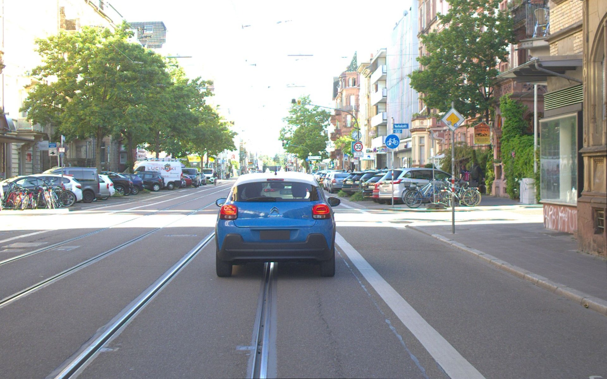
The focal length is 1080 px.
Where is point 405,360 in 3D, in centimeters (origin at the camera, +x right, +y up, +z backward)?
(84, -140, -875)

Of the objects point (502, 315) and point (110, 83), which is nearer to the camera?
point (502, 315)

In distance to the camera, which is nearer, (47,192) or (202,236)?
(202,236)

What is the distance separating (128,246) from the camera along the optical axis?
72.4 feet

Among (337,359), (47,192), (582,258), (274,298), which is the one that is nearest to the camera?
(337,359)

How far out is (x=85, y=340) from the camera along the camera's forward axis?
9735mm

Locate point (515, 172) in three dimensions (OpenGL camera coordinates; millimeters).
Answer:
(9543, 592, -48319)

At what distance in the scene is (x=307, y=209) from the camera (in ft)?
48.1

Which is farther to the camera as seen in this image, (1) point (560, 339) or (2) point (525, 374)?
(1) point (560, 339)

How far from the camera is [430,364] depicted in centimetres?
857

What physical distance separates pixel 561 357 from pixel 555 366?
51 centimetres

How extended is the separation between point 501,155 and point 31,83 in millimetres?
33845

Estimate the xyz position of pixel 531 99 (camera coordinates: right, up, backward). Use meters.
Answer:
(10.37, 3.88, -48.75)

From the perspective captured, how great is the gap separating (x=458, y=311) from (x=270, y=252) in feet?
11.1

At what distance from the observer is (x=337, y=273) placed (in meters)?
14.8

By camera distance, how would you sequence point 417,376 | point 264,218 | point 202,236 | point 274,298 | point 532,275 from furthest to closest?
point 202,236 → point 532,275 → point 264,218 → point 274,298 → point 417,376

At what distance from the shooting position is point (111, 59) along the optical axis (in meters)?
59.2

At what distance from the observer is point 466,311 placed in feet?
39.3

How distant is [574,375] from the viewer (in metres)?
8.22

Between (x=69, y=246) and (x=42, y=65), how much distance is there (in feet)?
175

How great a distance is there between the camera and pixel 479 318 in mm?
11408

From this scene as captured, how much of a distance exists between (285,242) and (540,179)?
100 feet

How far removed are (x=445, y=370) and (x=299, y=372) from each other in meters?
1.15
